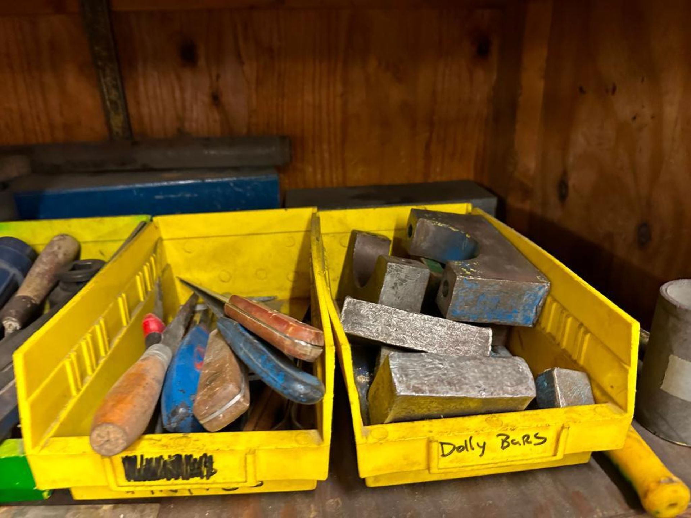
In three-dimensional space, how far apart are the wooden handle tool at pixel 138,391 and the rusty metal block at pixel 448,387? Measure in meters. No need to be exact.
0.19 meters
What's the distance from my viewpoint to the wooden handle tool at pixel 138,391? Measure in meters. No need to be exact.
0.42 meters
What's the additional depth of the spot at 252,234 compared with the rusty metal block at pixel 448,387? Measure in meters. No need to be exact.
0.23 meters
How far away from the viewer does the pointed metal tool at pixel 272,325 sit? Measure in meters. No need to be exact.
0.44 meters
